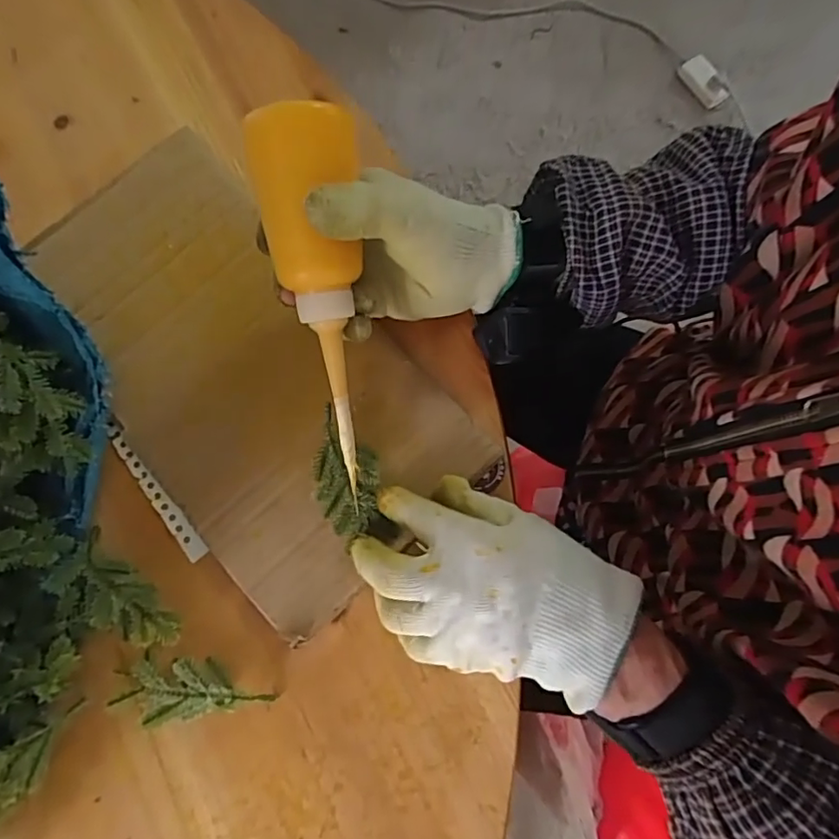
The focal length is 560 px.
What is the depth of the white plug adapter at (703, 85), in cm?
121.9
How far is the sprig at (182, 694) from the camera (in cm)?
31.4
